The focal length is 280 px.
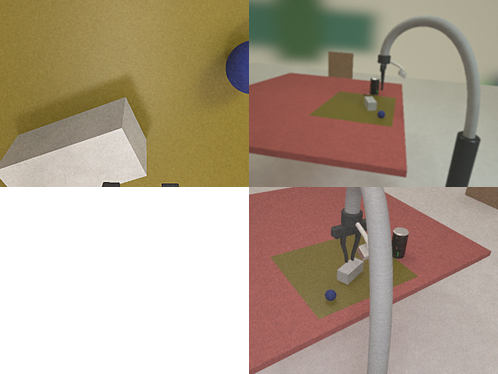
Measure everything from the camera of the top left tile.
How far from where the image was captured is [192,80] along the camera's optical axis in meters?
0.227

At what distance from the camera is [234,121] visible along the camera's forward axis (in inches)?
9.58

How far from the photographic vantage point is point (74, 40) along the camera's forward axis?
219 millimetres

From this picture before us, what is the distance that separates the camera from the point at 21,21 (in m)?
0.215

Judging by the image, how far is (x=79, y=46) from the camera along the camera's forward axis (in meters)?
0.220

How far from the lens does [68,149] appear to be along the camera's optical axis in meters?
0.209

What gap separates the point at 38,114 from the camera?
252mm

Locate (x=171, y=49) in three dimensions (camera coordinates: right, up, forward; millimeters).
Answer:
(37, 35, 216)

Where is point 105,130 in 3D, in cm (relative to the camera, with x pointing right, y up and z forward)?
(-1.4, -2.7, 20.4)

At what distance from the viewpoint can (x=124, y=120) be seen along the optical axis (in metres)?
0.209

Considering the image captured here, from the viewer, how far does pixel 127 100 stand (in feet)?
0.783
